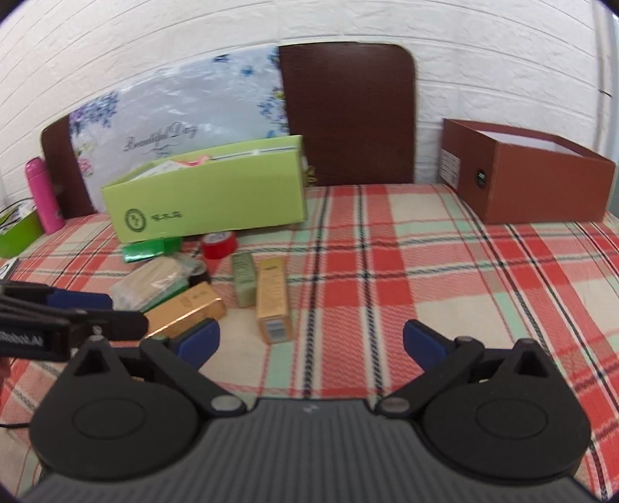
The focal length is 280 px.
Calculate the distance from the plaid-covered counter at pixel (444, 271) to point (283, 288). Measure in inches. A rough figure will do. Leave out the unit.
6

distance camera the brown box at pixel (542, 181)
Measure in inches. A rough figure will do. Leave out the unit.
11

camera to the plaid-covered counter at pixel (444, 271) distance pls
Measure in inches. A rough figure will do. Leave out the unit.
11

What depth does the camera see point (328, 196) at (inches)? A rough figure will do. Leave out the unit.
17

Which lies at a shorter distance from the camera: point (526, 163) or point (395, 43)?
point (526, 163)

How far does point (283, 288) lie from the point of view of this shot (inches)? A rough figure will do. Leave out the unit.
9

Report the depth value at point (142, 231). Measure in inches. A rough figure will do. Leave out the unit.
14

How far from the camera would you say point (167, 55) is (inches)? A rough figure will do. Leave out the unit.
15

